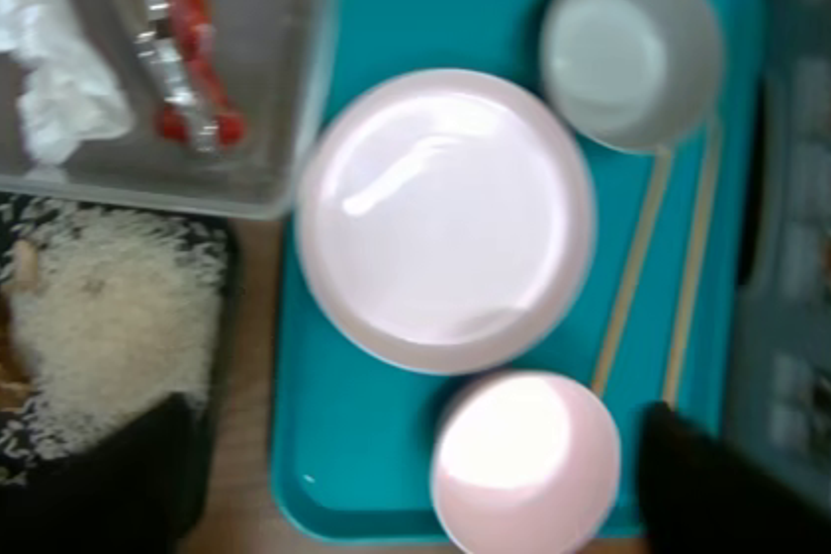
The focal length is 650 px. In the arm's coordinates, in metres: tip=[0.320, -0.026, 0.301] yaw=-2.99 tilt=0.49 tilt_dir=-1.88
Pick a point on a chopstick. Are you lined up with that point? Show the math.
Chopstick: pixel (644, 236)
Spot straight below the gripper: (303, 245)
Gap right in the picture ~ 0.233 m
Gap up in the picture ~ 0.003 m
Picture right, in the arm's axes = (cos(yaw), sin(yaw)) = (cos(-2.99), sin(-2.99)) = (-0.989, -0.151)
Picture up, in the arm's axes = (-sin(yaw), cos(yaw)) = (0.151, -0.989)
Move = gap right * picture right + gap up * picture up = 0.233 * (-0.989, -0.151) + 0.003 * (0.151, -0.989) = (-0.230, -0.038) m
Target = tip + move = (0.320, -0.026) + (-0.230, -0.038) = (0.090, -0.064) m
Length of the move = sqrt((-0.230)**2 + (-0.038)**2) = 0.233 m
Lined up (within 0.02 m)? 0.233 >= 0.02, so no
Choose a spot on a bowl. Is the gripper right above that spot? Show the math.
Bowl: pixel (630, 30)
Spot straight below the gripper: (303, 245)
Gap right in the picture ~ 0.215 m
Gap up in the picture ~ 0.141 m
Picture right, in the arm's axes = (cos(yaw), sin(yaw)) = (cos(-2.99), sin(-2.99)) = (-0.989, -0.151)
Picture up, in the arm's axes = (-sin(yaw), cos(yaw)) = (0.151, -0.989)
Move = gap right * picture right + gap up * picture up = 0.215 * (-0.989, -0.151) + 0.141 * (0.151, -0.989) = (-0.191, -0.172) m
Target = tip + move = (0.320, -0.026) + (-0.191, -0.172) = (0.129, -0.198) m
Length of the move = sqrt((-0.191)**2 + (-0.172)**2) = 0.257 m
Lined up (within 0.02 m)? 0.257 >= 0.02, so no
